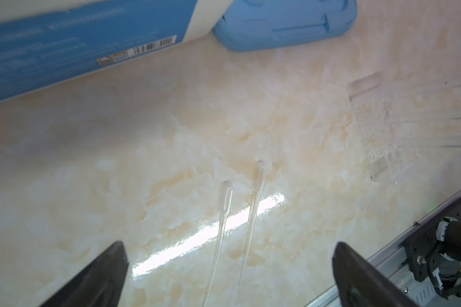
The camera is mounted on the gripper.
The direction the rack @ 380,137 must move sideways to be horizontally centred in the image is left.
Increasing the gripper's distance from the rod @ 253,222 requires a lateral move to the left.
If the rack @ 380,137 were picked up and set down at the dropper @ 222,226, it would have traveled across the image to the left.
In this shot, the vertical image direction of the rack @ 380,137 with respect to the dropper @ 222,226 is up.
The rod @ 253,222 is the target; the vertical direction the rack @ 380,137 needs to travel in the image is down.
